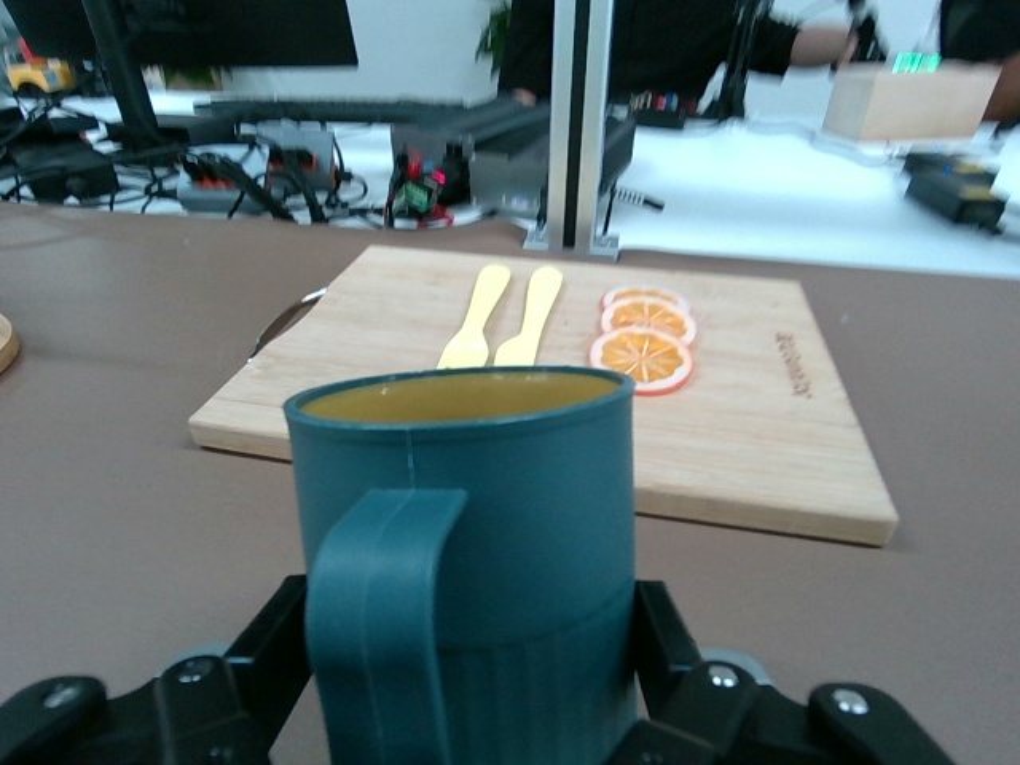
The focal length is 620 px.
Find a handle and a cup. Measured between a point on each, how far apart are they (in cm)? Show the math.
Handle: pixel (370, 633), depth ≈ 9.2 cm
Cup: pixel (466, 494), depth ≈ 10.7 cm
Difference in the image plane ≈ 2.2 cm
Depth difference = 10.7 − 9.2 = 1.5 cm
Total distance = √(difference in the image plane² + depth difference²) = √(2.2² + 1.5²) = 2.7 cm
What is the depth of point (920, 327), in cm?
42.3
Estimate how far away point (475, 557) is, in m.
0.110
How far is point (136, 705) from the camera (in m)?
0.106
